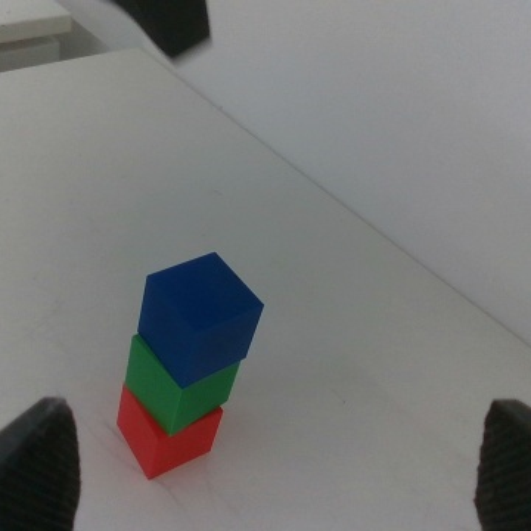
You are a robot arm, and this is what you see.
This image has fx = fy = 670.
Query: To hold on to the green cube @ (177,406) for as long as possible while panning, which way should the camera go, right or left?
Result: left
Query: Should a planner that only sees the left half of the picture be able to grasp the green cube @ (177,406)?
Result: yes
